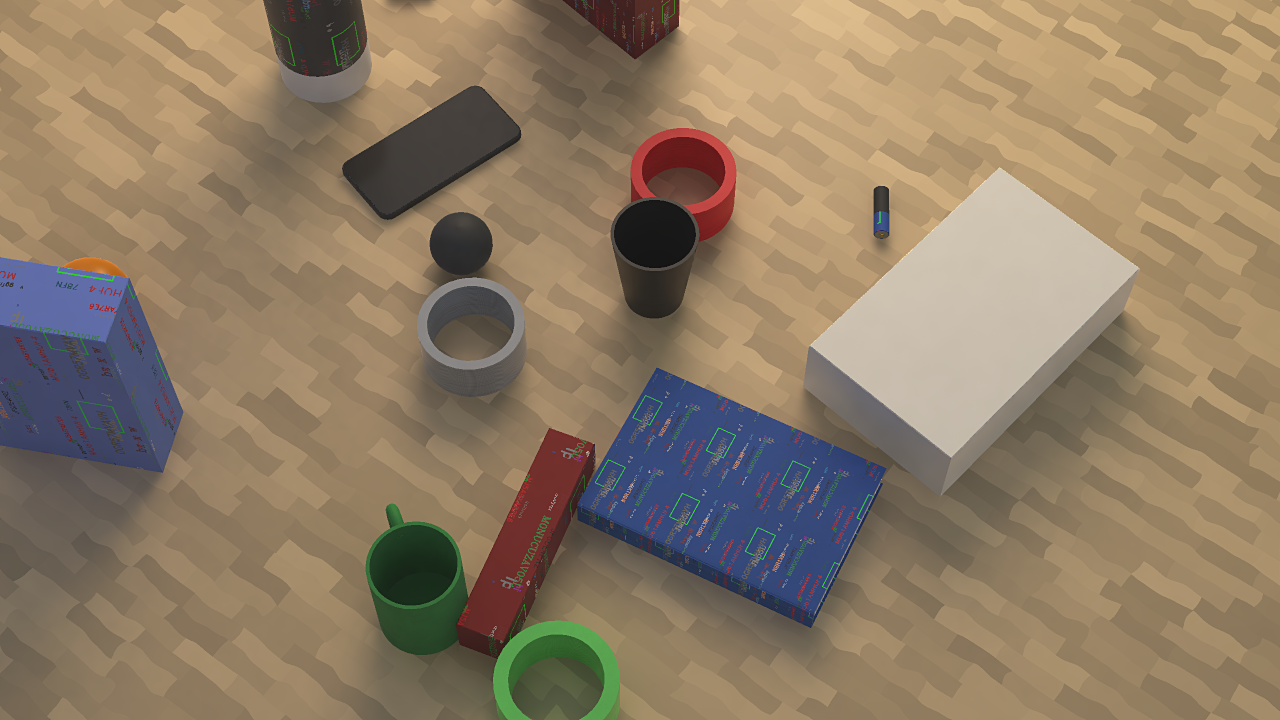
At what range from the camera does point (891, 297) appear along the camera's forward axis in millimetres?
1738

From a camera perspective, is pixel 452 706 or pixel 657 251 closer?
pixel 452 706

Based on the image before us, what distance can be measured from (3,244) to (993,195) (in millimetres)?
899

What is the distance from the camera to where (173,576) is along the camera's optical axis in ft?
5.523

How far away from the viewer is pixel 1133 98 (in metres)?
1.936

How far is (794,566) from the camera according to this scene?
5.436 ft

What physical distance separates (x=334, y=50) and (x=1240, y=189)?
33.54 inches

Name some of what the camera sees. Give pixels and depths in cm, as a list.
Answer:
- mug [416,579]: 167.8 cm

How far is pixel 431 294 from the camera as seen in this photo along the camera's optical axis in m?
1.766

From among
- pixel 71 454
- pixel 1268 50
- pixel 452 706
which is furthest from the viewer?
pixel 1268 50

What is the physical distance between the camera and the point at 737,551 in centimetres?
166.4

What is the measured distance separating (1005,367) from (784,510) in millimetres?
223

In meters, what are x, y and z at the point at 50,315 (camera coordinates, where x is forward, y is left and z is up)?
(1.554, 0.453, 0.034)

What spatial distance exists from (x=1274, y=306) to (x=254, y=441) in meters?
0.915

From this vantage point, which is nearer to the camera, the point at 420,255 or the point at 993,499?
the point at 993,499

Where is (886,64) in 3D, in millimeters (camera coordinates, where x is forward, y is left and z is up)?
(1956, -239, 286)

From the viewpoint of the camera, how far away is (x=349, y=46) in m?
1.881

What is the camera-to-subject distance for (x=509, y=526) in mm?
1660
